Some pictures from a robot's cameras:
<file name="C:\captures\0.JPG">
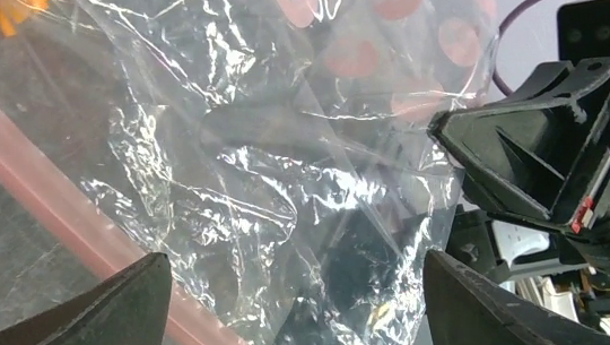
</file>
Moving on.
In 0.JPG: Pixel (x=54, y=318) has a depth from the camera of 9 cm.
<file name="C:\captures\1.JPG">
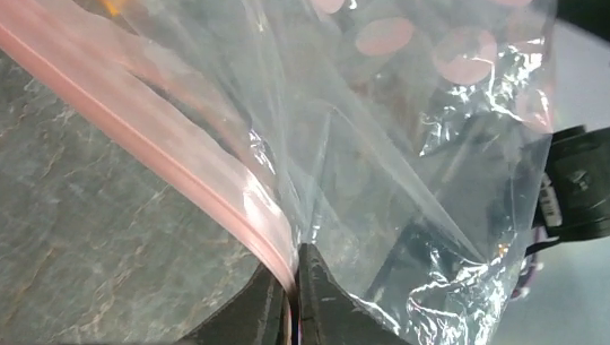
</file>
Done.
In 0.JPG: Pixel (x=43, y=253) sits 24 cm from the camera.
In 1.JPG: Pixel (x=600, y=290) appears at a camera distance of 62 cm.
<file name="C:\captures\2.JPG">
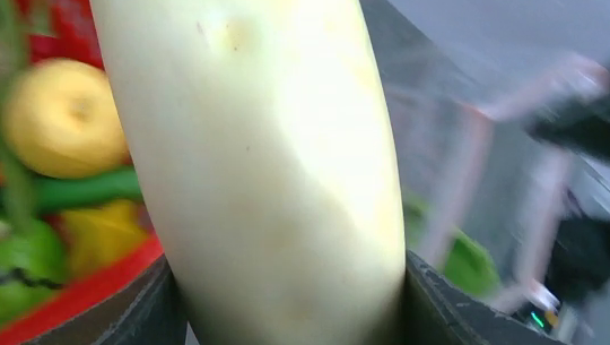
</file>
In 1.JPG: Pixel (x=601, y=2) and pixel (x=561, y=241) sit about 23 cm from each other.
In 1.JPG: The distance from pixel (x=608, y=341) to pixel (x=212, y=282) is 54 cm.
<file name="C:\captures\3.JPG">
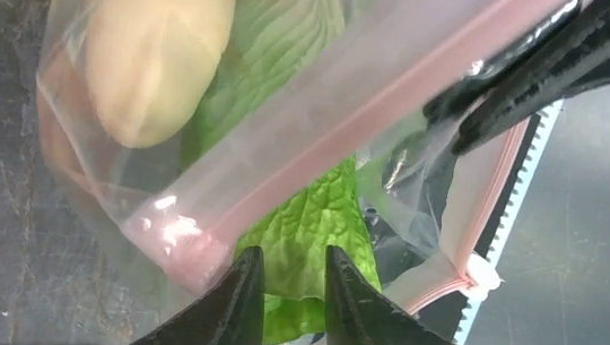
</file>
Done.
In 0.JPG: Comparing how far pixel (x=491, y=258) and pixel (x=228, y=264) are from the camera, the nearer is pixel (x=228, y=264).
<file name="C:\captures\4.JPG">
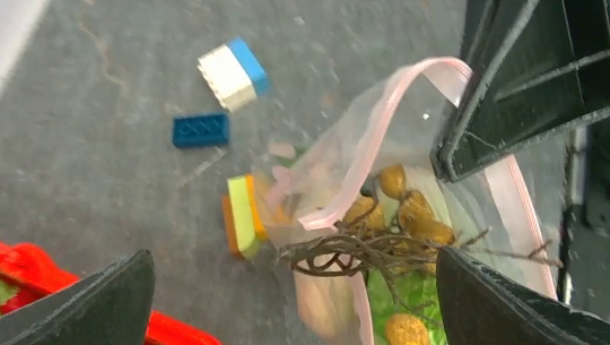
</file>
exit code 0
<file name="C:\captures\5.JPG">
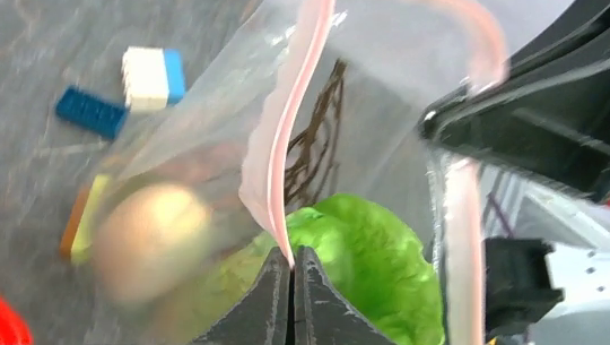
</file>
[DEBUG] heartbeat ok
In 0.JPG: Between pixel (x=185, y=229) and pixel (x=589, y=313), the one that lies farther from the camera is pixel (x=589, y=313).
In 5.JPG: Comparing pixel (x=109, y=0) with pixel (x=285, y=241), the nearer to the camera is pixel (x=285, y=241).
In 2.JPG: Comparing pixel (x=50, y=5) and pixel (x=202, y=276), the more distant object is pixel (x=50, y=5).
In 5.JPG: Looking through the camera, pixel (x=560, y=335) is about 61 cm away.
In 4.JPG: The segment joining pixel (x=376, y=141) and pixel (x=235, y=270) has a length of 35 cm.
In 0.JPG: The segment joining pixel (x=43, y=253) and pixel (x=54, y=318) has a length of 17 cm.
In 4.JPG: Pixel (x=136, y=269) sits 13 cm from the camera.
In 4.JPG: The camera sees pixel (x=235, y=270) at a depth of 51 cm.
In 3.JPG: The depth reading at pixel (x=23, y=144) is 32 cm.
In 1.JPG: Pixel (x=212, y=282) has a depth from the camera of 29 cm.
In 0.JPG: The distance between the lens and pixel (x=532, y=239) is 51 cm.
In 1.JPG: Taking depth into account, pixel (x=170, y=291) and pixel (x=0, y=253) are 9 cm apart.
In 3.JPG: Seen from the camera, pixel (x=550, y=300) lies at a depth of 45 cm.
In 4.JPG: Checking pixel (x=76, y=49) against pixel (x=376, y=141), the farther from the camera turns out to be pixel (x=76, y=49).
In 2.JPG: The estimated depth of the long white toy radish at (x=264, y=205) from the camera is 10 cm.
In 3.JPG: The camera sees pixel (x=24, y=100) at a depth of 31 cm.
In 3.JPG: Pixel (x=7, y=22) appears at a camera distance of 31 cm.
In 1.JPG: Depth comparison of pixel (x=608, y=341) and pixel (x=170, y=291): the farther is pixel (x=608, y=341).
